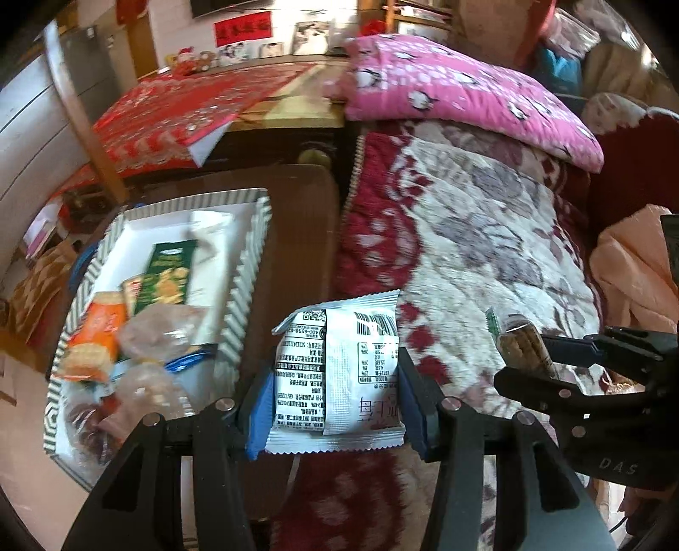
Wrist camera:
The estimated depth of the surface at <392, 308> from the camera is 4.9 inches.
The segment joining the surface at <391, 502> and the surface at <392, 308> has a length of 6.1 inches.
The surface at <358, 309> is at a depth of 4.5 inches.
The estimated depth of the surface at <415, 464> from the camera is 6.2 inches.
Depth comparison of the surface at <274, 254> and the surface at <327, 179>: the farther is the surface at <327, 179>.
